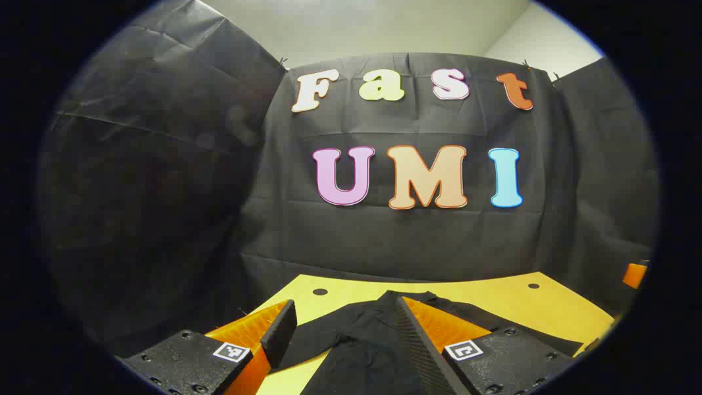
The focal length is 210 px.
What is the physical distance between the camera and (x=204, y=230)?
60.8 cm

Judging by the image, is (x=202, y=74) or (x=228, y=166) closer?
(x=202, y=74)

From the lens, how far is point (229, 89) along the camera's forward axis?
0.599 metres

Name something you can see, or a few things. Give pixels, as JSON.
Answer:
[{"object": "black garment", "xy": [359, 370]}, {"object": "yellow table", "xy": [517, 298]}]

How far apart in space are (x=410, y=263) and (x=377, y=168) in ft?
1.544

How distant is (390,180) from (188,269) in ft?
2.838

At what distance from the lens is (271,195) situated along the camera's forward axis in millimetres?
895

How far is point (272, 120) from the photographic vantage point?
35.71 inches

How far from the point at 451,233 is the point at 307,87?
40.67 inches

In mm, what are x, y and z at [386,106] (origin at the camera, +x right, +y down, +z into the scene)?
(161, -461, 837)

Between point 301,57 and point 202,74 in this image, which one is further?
point 301,57

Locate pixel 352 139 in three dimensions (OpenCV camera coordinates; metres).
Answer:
(0.008, -0.278, 0.853)

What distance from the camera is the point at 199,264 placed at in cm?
56.9

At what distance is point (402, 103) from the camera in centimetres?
82.7

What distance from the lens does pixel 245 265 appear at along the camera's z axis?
85.7cm

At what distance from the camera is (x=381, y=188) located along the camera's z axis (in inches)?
33.26

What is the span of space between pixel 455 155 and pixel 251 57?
1022 millimetres
